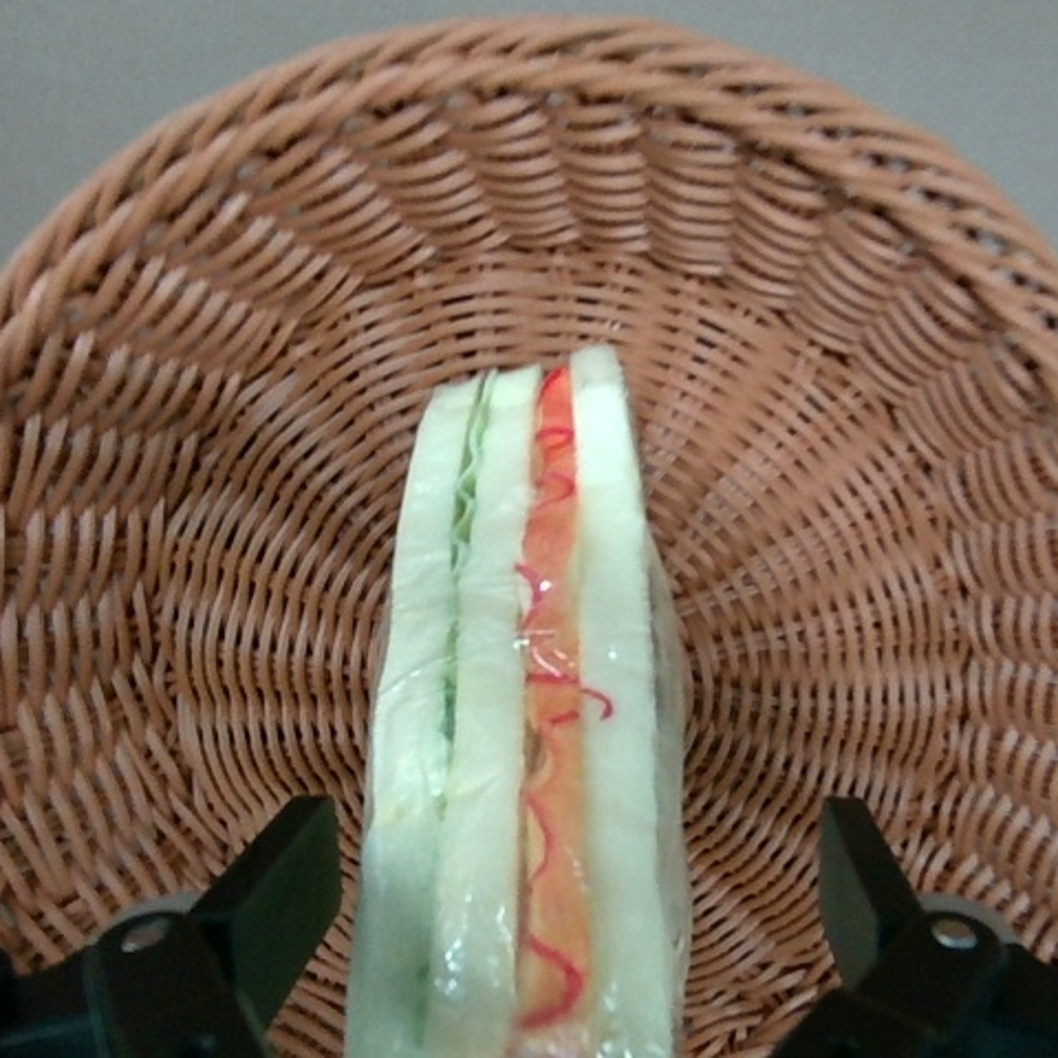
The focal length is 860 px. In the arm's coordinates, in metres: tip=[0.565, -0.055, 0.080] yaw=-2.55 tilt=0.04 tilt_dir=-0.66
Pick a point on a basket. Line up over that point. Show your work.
Basket: at (924, 527)
Where the gripper would land: (586, 814)
Gap right in the picture ≈ 0.084 m
Gap up in the picture ≈ 0.047 m
Picture right, in the arm's axes = (cos(yaw), sin(yaw)) = (cos(-2.55), sin(-2.55)) = (-0.830, -0.558)
Picture up, in the arm's axes = (-sin(yaw), cos(yaw)) = (0.558, -0.830)
Move = gap right · picture right + gap up · picture up = 0.084 · (-0.830, -0.558) + 0.047 · (0.558, -0.830) = (-0.043, -0.086) m
Goal = tip + move = (0.565, -0.055) + (-0.043, -0.086) = (0.522, -0.141) m
Length of the move = √((-0.043)² + (-0.086)²) = 0.096 m
Lined up to begin with (within 0.02 m)? 0.096 ≥ 0.02, so no
